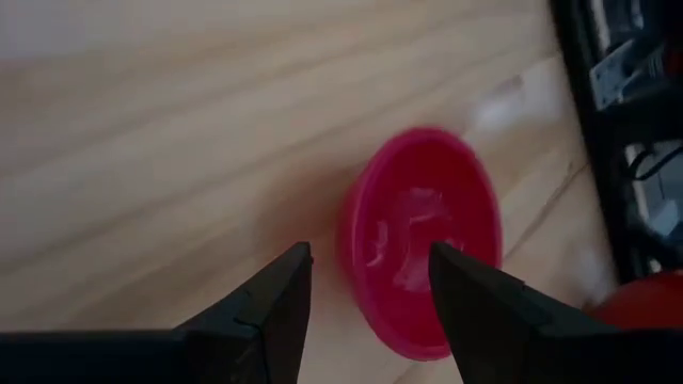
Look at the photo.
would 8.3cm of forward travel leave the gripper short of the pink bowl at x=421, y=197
yes

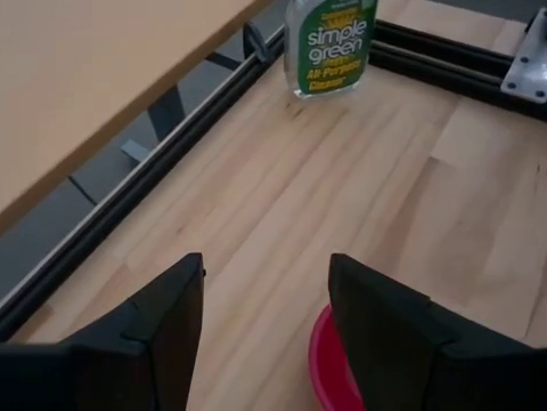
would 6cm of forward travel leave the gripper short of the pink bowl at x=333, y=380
yes

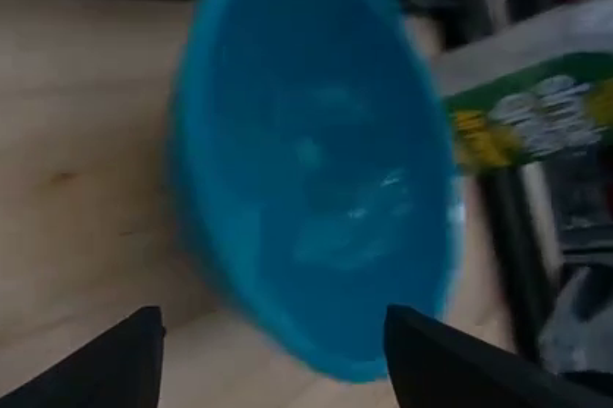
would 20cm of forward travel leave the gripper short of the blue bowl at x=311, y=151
no

